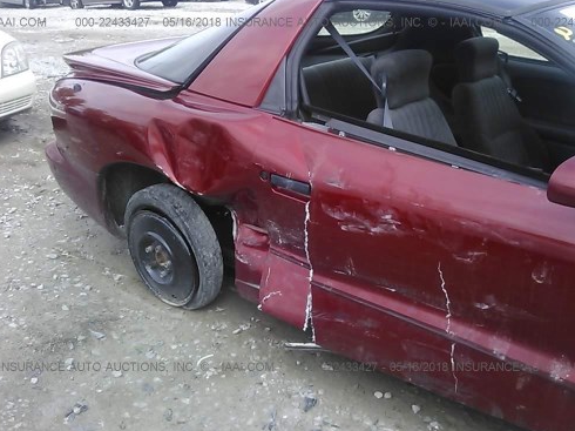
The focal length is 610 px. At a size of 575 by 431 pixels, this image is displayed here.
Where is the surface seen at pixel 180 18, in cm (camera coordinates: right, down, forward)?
(-260, -478, 1503)

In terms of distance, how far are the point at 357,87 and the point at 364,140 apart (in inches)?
27.8

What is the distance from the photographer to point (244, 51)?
2.53m

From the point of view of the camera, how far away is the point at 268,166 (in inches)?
90.4

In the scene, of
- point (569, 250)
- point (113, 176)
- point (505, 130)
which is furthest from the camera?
point (113, 176)

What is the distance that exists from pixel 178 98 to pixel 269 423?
1389mm

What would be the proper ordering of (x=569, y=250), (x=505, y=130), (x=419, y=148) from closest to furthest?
1. (x=569, y=250)
2. (x=419, y=148)
3. (x=505, y=130)

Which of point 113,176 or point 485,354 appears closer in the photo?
point 485,354

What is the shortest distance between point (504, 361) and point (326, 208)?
2.50ft

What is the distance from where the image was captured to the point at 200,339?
2838 mm

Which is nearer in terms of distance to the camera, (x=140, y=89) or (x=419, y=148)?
(x=419, y=148)

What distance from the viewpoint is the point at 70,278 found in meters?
3.36

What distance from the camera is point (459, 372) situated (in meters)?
2.02

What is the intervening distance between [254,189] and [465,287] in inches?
35.3

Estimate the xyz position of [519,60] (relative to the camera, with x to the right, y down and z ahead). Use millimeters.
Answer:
(1223, -817, 3245)

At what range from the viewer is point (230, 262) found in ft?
9.39

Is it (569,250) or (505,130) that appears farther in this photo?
(505,130)

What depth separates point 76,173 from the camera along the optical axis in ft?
10.6

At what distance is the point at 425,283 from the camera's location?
6.57 ft

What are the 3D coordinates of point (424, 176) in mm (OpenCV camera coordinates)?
(438, -124, 1968)

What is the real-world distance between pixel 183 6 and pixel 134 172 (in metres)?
17.4

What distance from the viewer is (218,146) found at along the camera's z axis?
2.45 metres

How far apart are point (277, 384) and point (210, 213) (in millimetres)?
829
